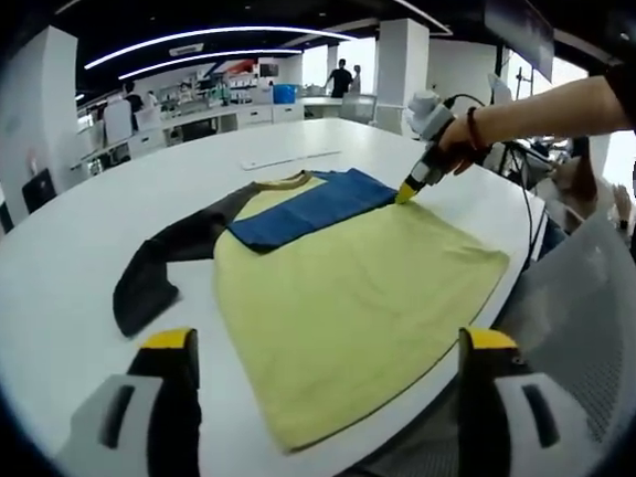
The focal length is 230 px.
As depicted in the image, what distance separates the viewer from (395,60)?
3334 mm

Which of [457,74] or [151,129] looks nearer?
[151,129]

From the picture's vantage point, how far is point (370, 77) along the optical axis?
4661mm

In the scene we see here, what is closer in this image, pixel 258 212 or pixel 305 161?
pixel 258 212

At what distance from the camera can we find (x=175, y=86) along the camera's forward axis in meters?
4.57

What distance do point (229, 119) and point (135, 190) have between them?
2.25 metres

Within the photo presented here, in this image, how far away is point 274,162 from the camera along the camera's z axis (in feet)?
1.92

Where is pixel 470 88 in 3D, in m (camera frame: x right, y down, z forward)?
(3.175, -3.131, 3.322)

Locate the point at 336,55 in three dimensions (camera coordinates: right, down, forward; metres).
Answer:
(0.477, -5.290, 5.211)

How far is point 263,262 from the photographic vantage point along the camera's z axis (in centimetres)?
28.4

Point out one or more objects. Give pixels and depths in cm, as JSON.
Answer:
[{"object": "garment", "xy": [349, 294], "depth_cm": 24.6}]

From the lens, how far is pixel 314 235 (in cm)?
32.8

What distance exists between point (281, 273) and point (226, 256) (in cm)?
8.2

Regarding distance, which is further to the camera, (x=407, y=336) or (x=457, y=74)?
(x=457, y=74)

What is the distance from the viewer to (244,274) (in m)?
0.27

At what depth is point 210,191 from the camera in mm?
454

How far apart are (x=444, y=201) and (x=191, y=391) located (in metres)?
0.50

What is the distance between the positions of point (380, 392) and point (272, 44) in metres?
7.99
